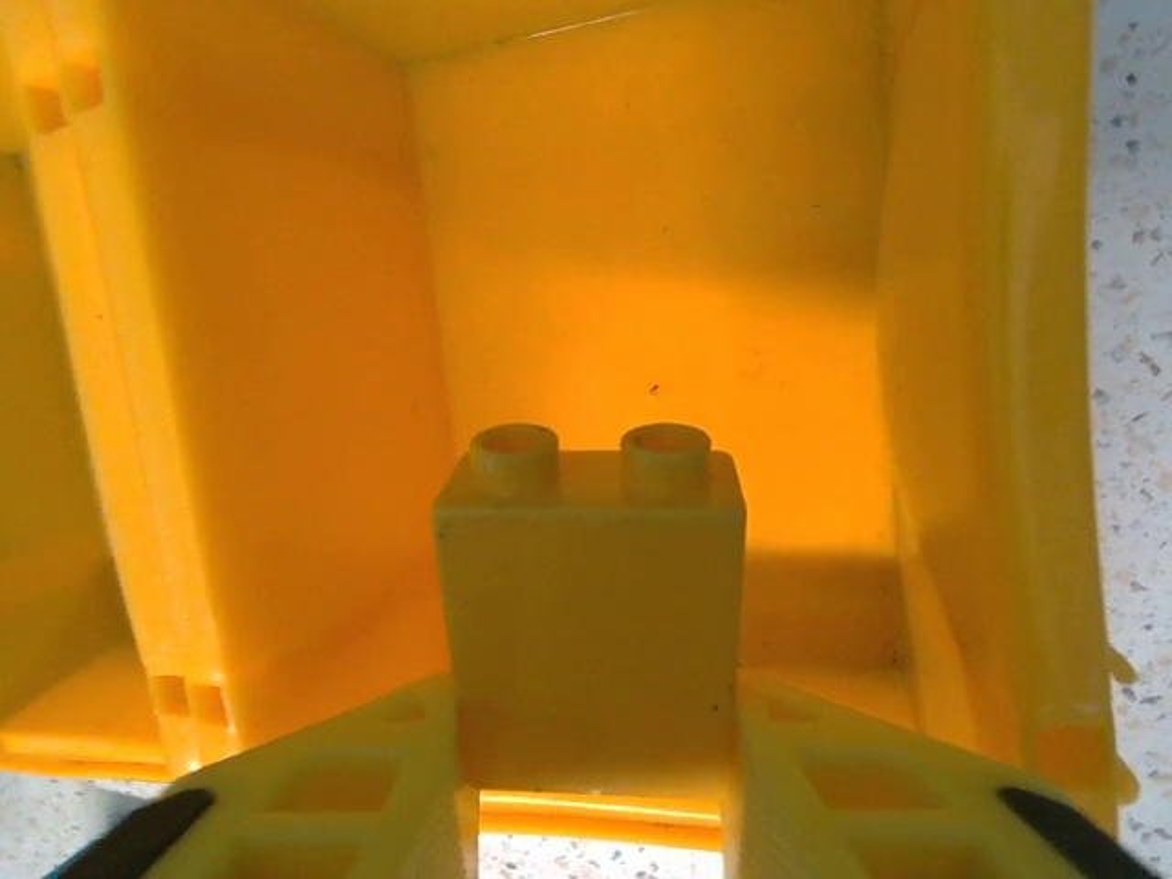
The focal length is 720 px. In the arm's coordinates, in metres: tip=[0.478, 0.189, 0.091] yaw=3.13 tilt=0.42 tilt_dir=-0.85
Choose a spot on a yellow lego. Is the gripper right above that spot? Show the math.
Yellow lego: pixel (590, 586)
Where the gripper would land: (599, 713)
Gap right in the image ≈ 0.003 m
Gap up in the image ≈ 0.021 m
Image right, in the arm's axes = (cos(yaw), sin(yaw)) = (cos(3.13), sin(3.13)) = (-1.000, 0.012)
Image up, in the arm's axes = (-sin(yaw), cos(yaw)) = (-0.012, -1.000)
Move = gap right × image right + gap up × image up = 0.003 × (-1.000, 0.012) + 0.021 × (-0.012, -1.000) = (-0.003, -0.021) m
Goal = tip + move = (0.478, 0.189) + (-0.003, -0.021) = (0.475, 0.168) m
Length of the move = √((-0.003)² + (-0.021)²) = 0.021 m
Lined up (within 0.02 m)? 0.021 ≥ 0.02, so no
